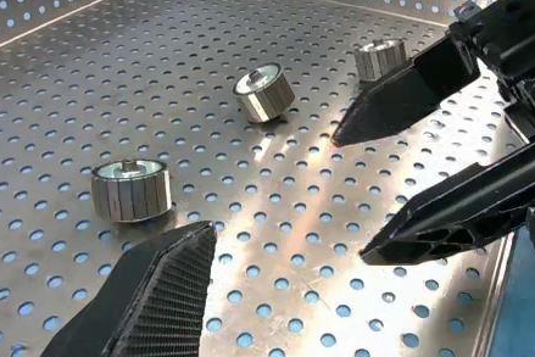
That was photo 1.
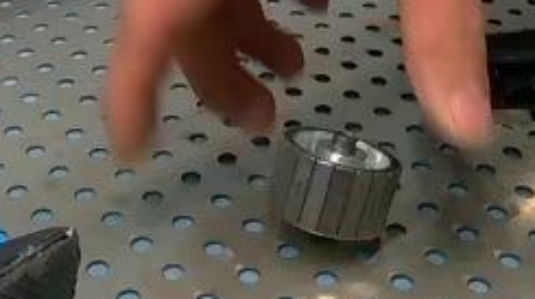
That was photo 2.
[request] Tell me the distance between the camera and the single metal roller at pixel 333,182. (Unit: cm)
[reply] About 25.1 cm.
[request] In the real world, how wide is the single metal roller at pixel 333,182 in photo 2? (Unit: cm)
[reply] About 3.7 cm.
